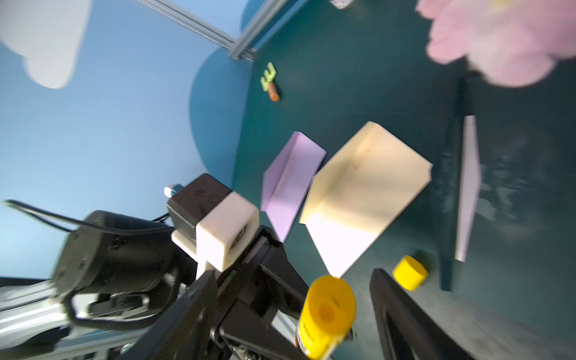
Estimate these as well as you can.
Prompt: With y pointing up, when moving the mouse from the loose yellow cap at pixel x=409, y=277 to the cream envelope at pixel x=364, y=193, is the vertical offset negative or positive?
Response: positive

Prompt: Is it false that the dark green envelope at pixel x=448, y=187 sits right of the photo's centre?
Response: no

